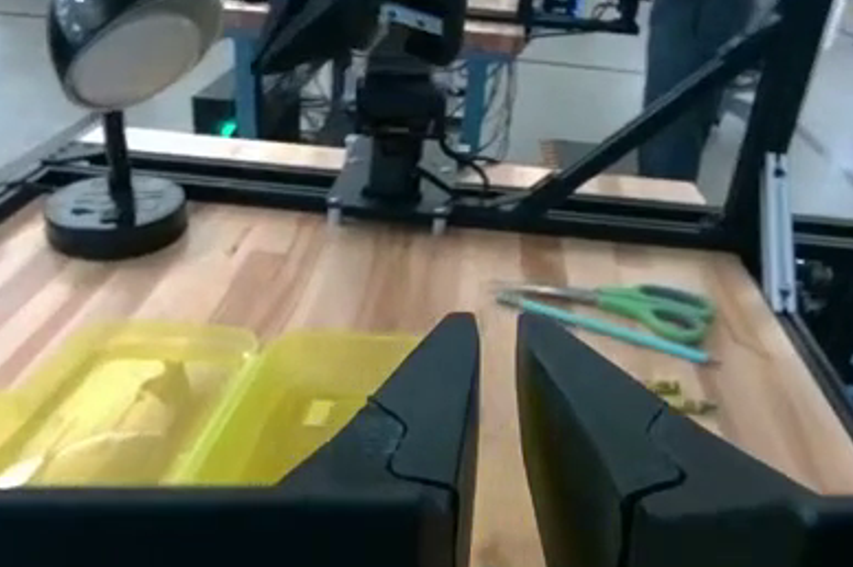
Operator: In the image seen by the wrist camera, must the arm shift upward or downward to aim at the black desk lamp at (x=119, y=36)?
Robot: It has to go up to point at the black desk lamp at (x=119, y=36).
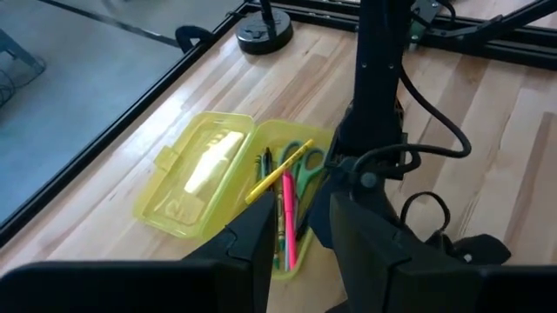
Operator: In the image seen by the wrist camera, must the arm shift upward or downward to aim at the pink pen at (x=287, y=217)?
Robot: It has to go down to point at the pink pen at (x=287, y=217).
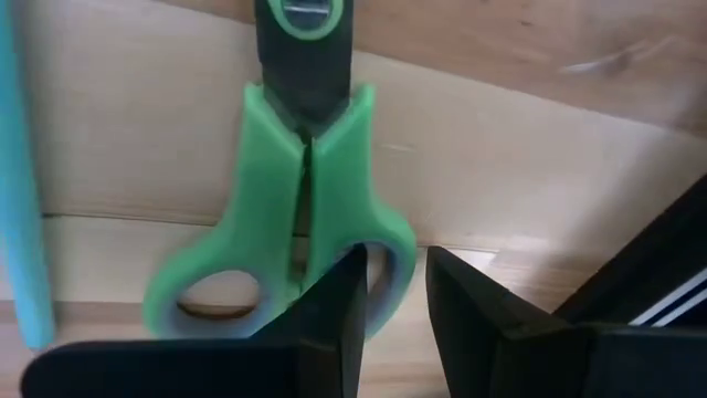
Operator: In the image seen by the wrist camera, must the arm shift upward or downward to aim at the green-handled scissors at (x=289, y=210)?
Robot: It has to go up to point at the green-handled scissors at (x=289, y=210).
